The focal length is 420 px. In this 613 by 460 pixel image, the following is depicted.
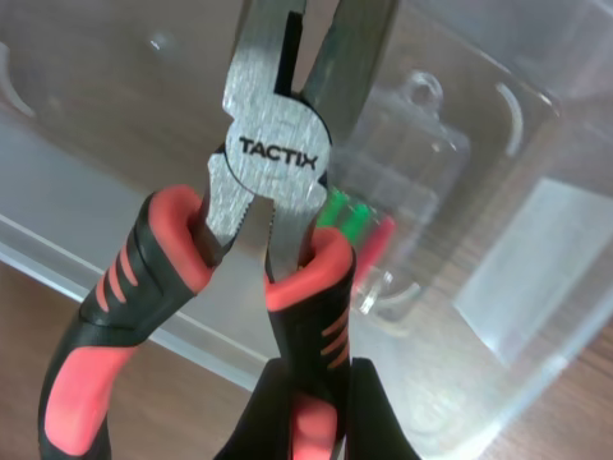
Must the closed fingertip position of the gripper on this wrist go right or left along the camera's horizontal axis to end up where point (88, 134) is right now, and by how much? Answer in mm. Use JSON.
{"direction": "left", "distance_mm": 126}

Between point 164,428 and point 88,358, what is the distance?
0.231m

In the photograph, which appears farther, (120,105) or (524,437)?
(524,437)

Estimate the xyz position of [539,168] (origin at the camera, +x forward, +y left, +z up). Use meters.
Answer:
(0.232, -0.133, 0.035)

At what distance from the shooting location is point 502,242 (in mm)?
243

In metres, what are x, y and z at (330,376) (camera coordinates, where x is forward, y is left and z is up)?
(0.081, -0.005, -0.029)

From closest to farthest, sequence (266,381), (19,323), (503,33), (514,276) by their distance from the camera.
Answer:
1. (266,381)
2. (503,33)
3. (514,276)
4. (19,323)

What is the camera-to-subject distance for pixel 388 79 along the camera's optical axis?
0.223 m

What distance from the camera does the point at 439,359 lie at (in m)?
0.264

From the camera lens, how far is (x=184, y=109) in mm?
232

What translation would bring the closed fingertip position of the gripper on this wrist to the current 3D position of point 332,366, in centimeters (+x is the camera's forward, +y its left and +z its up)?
(-1.4, -0.4, 0.8)

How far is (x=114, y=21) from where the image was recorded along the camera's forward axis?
22.2 cm

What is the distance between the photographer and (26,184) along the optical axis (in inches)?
9.71

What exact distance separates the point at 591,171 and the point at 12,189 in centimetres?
33.8

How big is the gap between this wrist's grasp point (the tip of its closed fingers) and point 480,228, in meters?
0.182

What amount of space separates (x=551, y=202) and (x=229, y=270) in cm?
19.4

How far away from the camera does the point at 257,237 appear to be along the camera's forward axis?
0.247 m

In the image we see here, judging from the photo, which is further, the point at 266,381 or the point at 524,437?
the point at 524,437

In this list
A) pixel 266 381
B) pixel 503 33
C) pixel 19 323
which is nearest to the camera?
pixel 266 381

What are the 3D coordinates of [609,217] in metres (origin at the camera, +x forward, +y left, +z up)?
(0.237, -0.177, 0.007)

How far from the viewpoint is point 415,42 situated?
218 millimetres

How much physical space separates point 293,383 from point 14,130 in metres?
0.245

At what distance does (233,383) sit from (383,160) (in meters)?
0.173

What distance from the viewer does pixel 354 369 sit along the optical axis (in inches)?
3.30

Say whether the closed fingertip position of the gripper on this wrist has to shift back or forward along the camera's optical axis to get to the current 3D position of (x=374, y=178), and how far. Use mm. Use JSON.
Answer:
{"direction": "forward", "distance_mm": 142}

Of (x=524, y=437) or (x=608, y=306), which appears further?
(x=524, y=437)

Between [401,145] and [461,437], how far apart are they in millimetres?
201
